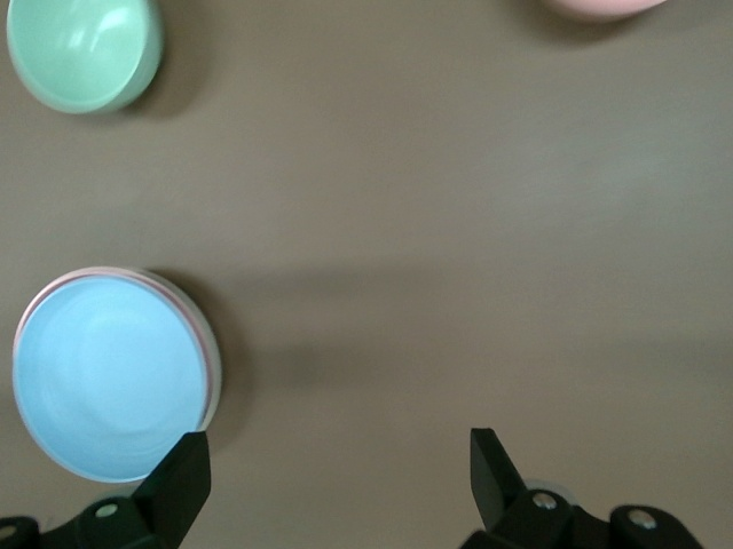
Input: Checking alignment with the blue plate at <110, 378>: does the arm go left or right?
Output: Easy: left.
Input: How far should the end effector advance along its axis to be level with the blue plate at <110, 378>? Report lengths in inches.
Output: The blue plate at <110, 378>: 10.4 inches.
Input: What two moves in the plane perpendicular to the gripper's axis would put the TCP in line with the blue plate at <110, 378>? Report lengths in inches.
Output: The gripper should go 9.5 inches to the left and 2.8 inches down.
